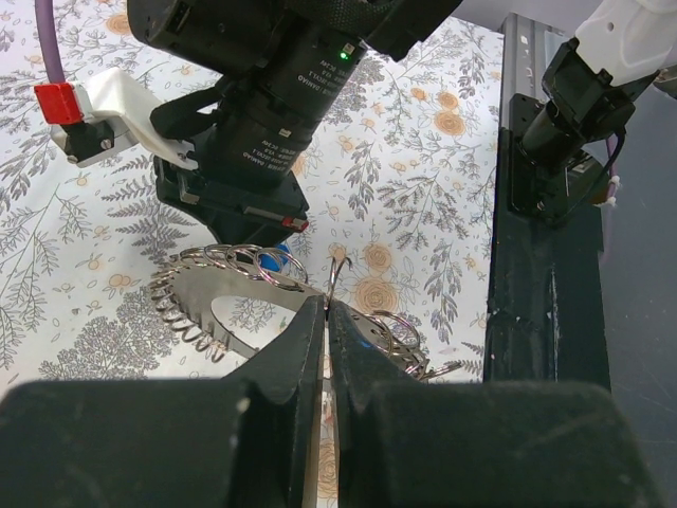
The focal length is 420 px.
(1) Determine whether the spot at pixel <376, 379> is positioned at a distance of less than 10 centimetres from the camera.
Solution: yes
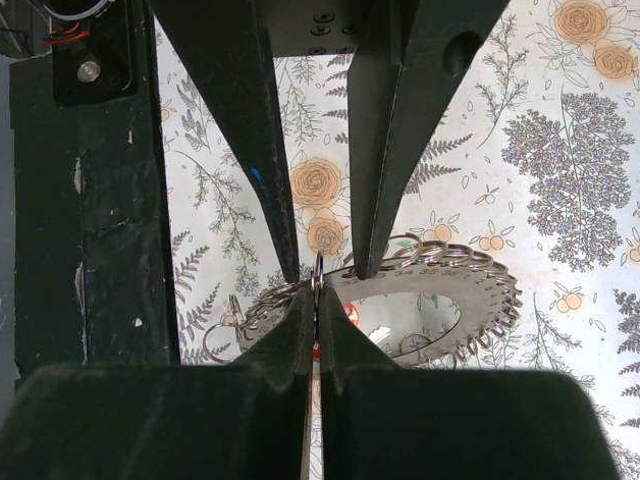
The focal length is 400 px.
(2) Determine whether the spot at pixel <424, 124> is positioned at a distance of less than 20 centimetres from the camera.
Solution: yes
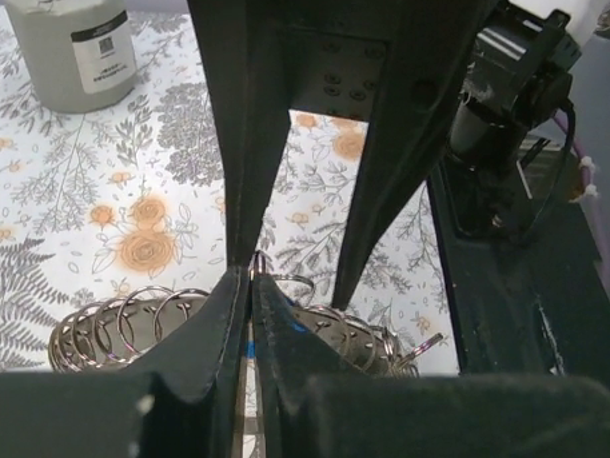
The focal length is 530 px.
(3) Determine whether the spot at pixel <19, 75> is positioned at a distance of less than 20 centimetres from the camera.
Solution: no
